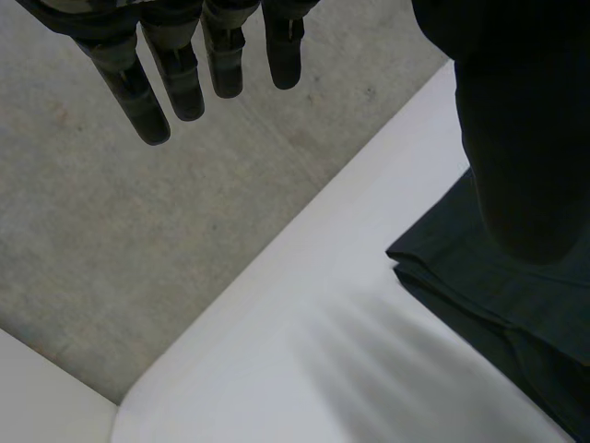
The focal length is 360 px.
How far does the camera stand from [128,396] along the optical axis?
64.9cm

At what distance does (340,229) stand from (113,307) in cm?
42.9

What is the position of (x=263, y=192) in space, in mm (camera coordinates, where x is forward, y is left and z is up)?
(705, 63, 62)

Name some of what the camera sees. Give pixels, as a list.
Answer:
- shorts (497,305)

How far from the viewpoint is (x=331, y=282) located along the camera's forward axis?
0.464 m

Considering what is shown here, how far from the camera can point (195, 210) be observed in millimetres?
670

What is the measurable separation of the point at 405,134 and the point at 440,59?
0.866 ft

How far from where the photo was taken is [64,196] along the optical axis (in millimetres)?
599

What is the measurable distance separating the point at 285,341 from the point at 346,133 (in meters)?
0.467

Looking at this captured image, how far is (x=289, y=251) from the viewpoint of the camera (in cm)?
62.9

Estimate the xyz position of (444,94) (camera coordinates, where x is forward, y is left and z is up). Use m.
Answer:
(0.675, -0.279, 0.244)

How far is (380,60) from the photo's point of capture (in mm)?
746

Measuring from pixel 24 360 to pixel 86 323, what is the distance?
99mm

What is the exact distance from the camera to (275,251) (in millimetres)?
670

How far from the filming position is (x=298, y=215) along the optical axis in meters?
0.724
